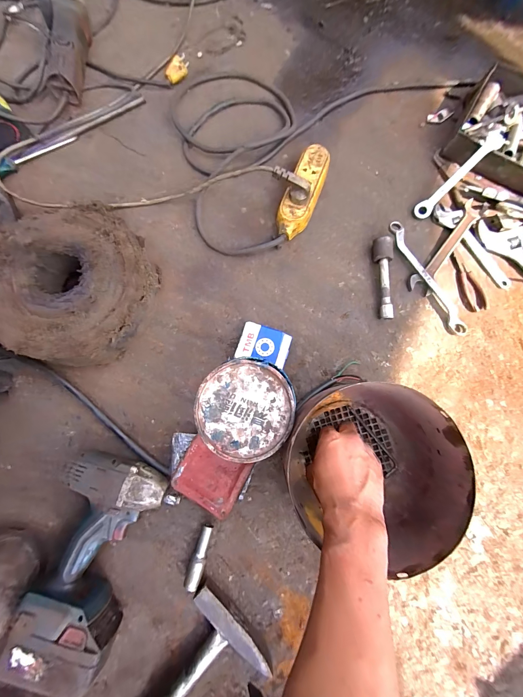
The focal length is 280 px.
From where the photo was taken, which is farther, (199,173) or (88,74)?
(88,74)

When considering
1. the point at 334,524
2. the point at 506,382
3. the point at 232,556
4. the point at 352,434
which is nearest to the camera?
the point at 334,524

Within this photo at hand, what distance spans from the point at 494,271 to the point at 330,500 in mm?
508

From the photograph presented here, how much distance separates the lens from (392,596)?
40.2 cm

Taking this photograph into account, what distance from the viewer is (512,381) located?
1.569 feet

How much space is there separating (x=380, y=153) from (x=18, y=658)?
0.922 meters

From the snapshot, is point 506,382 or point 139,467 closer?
point 139,467

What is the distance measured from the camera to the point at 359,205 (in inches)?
20.94

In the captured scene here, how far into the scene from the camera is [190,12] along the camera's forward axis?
61.4cm

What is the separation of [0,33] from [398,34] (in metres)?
0.908

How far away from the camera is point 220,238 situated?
1.668 feet

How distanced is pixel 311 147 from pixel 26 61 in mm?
674

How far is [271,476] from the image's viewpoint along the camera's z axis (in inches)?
17.00

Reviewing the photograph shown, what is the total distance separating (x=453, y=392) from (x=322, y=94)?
0.635 metres

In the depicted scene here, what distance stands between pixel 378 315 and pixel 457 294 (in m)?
0.152

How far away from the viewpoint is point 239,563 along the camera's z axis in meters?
0.405

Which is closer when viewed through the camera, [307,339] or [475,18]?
[307,339]

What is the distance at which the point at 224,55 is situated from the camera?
600 millimetres

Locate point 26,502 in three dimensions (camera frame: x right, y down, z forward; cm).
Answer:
(-35.1, 23.0, 41.0)

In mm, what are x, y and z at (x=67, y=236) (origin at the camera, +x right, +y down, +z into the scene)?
(-307, -176, 432)

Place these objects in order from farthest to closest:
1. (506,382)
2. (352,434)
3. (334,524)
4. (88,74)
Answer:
(88,74) → (506,382) → (352,434) → (334,524)

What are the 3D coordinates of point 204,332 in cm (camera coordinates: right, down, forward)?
(-9.9, -2.7, 47.6)

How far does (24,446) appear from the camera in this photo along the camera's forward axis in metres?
0.429
